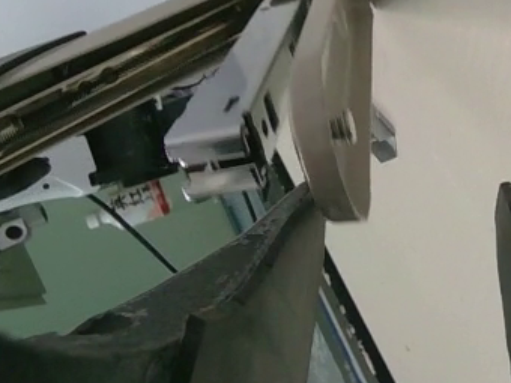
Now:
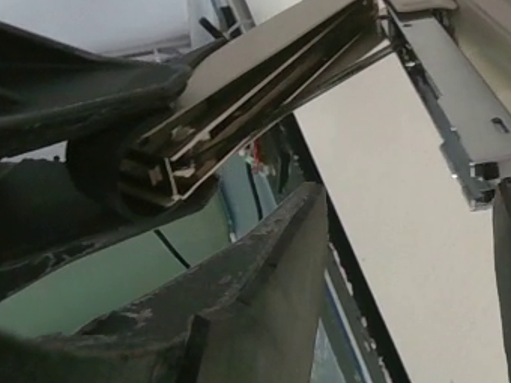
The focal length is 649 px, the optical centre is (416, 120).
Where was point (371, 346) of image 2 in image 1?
[351, 330]
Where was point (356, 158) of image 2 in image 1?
hidden
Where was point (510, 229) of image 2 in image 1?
on the gripper
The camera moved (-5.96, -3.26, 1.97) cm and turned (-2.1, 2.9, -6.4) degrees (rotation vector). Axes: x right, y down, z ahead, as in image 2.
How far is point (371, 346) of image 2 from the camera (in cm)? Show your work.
In image 1: (351, 330)
Lens distortion: small
Corrected for the turn = (351, 330) rotated by (2.1, -2.9, 6.4) degrees = (297, 295)
Parallax in x = 297 - 371 = -74 px
Pixels from centre = 297 - 416 = -119 px
Depth = (focal length · move right - pixels from centre · move ahead) / parallax = (649 · (-5.96) - (-119) · 1.97) / (-74) = (-3868.04 - (-234.43)) / (-74) = -3633.61 / (-74) = 49.1 cm
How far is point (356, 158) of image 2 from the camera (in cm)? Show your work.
In image 1: hidden, so can't triangulate
Depth ≈ 42.1 cm
